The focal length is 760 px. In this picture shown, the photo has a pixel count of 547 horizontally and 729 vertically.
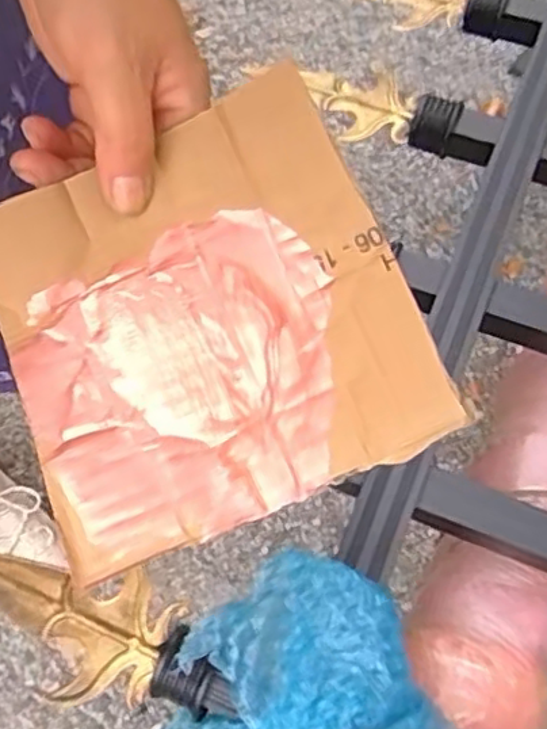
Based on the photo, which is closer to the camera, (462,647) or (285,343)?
(285,343)

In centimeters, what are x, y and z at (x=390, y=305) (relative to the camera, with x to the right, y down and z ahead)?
(4.4, -2.2, 28.3)

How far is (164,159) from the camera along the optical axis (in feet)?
1.007

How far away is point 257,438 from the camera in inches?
11.33

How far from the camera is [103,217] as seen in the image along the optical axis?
0.307 m

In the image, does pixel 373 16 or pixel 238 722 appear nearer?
pixel 238 722

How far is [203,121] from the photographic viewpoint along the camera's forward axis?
302 mm

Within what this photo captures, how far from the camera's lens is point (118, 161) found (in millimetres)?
289

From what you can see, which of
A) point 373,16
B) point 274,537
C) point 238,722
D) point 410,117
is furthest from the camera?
point 373,16

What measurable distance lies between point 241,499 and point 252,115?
148mm

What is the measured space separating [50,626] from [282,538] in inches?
25.04

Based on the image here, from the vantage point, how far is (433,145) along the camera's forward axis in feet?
1.778

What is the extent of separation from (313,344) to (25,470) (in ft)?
2.806

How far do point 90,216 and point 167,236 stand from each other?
0.032 metres

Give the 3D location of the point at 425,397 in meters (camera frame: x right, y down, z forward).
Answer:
(0.054, 0.012, 0.270)

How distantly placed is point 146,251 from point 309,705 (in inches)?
8.74

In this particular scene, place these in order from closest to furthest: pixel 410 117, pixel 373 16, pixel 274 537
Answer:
pixel 410 117, pixel 274 537, pixel 373 16

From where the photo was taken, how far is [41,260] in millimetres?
302

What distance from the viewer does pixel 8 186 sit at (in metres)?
0.446

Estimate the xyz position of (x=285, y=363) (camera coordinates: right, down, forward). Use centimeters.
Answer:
(0.4, 0.0, 29.3)

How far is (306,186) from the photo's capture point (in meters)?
0.294

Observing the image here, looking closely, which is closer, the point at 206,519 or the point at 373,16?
the point at 206,519

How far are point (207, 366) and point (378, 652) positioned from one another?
17.0 centimetres
